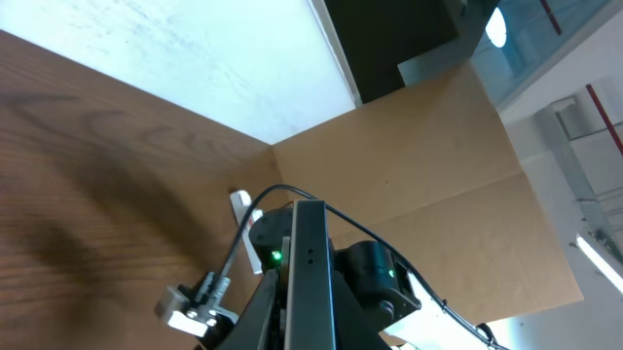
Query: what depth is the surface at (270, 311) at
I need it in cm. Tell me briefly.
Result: The surface at (270, 311) sits 6.9 centimeters from the camera.
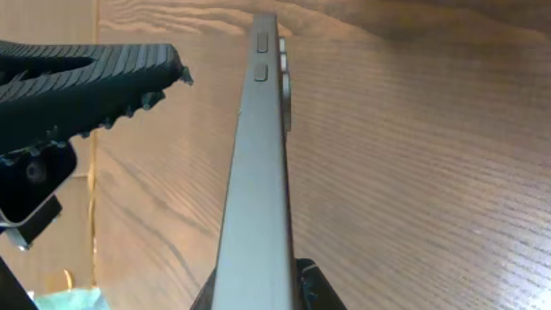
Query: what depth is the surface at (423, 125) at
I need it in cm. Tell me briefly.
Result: The surface at (423, 125) sits 21.8 centimeters from the camera.
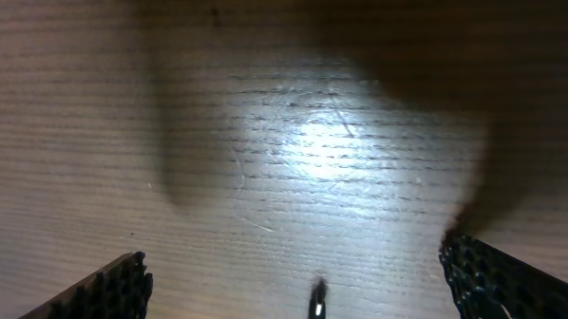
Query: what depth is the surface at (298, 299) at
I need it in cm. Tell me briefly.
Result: The surface at (298, 299) sits 12.5 centimeters from the camera.
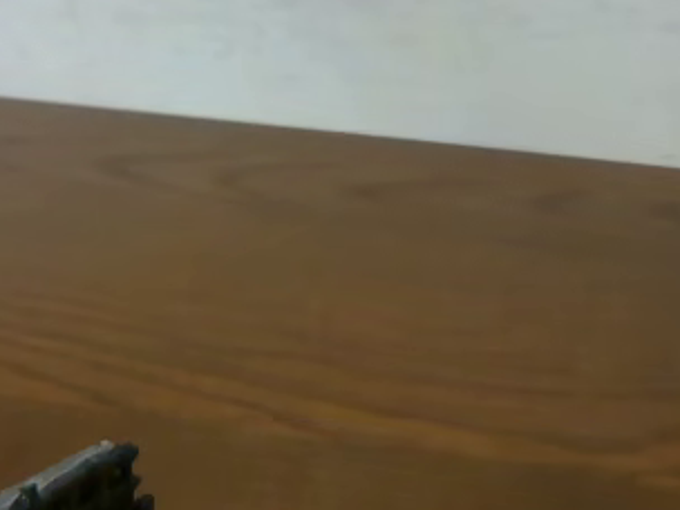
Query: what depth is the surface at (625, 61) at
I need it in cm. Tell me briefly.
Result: The surface at (625, 61) sits 53.7 centimeters from the camera.
